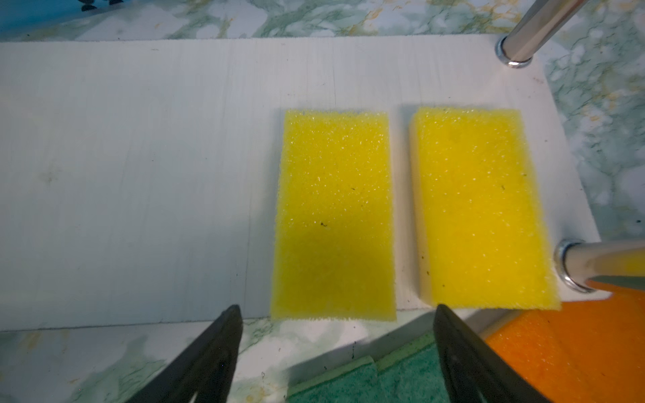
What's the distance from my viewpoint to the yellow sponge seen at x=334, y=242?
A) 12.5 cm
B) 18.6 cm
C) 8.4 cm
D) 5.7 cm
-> A
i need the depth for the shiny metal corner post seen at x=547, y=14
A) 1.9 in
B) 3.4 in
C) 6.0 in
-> C
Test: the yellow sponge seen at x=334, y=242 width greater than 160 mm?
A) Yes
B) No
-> B
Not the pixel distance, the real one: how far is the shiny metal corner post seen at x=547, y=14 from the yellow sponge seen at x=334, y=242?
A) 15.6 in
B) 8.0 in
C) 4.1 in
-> B
